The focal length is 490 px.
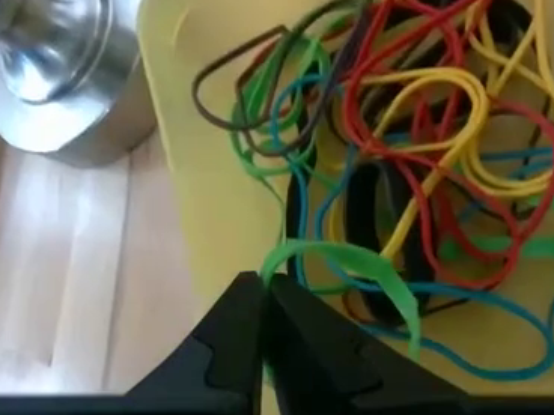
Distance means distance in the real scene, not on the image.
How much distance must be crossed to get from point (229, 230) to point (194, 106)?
5.0 cm

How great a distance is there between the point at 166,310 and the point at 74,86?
4.64 inches

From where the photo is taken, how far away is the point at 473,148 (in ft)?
0.52

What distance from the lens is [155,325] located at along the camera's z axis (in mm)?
231

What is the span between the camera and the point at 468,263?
0.543 ft

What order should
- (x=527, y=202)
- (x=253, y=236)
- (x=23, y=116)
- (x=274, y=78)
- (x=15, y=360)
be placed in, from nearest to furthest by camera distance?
(x=527, y=202)
(x=253, y=236)
(x=274, y=78)
(x=23, y=116)
(x=15, y=360)

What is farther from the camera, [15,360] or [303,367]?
[15,360]

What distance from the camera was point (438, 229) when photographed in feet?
0.53

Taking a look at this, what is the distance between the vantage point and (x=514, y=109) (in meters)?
0.15

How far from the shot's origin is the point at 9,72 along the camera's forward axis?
0.774 ft

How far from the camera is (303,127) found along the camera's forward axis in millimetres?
193

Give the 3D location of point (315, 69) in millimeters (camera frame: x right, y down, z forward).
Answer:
(14, -54, 193)

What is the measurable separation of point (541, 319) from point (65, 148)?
0.694ft

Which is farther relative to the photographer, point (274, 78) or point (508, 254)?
point (274, 78)

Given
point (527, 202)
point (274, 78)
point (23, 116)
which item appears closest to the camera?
point (527, 202)

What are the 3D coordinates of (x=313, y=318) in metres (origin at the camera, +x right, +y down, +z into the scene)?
(0.006, 0.018, 0.083)

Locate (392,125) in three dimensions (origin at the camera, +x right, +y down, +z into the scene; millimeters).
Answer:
(39, -28, 173)

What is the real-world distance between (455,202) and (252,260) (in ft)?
0.23

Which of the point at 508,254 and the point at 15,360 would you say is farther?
the point at 15,360

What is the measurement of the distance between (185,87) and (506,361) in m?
0.15

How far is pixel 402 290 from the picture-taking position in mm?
148

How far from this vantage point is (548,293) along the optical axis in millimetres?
168

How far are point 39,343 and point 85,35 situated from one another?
170 millimetres
